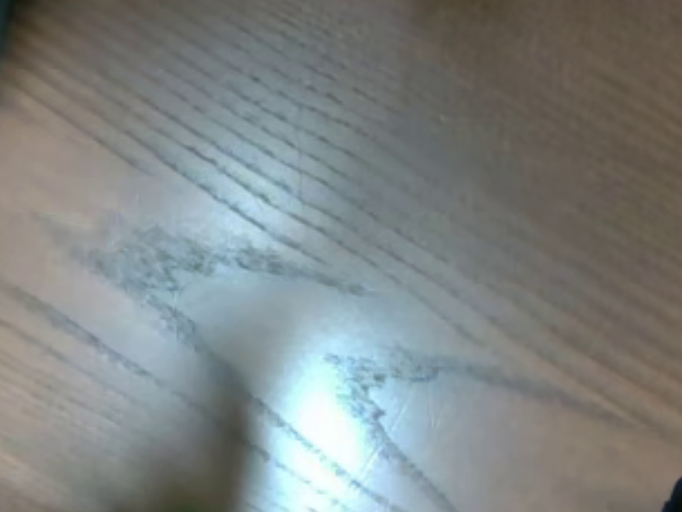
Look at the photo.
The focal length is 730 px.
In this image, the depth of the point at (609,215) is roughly 24 cm.
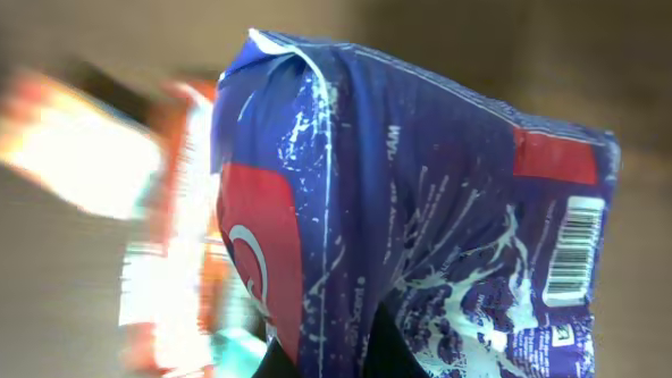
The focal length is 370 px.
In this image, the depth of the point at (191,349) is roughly 20 cm.
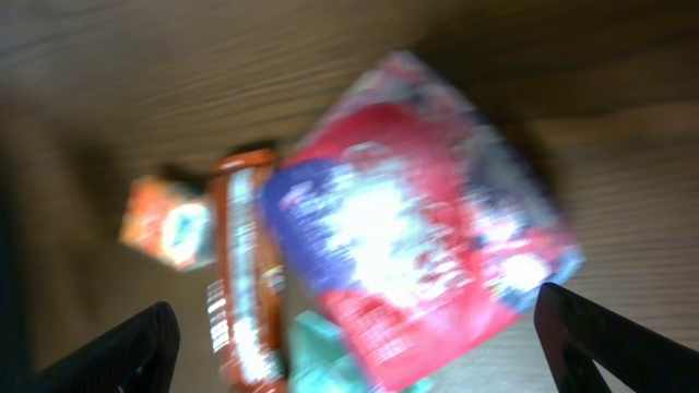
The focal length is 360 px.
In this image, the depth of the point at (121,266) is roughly 33 cm.
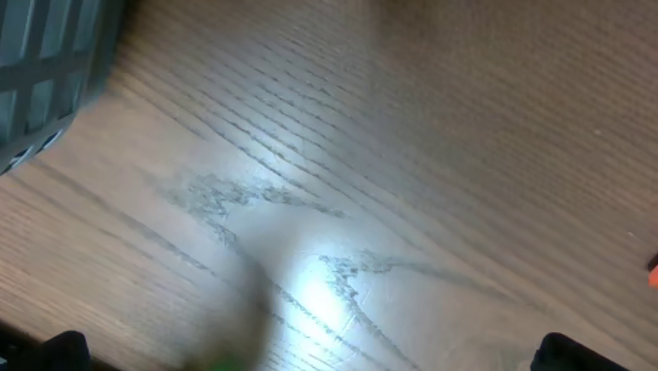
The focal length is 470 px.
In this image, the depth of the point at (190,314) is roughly 30 cm.
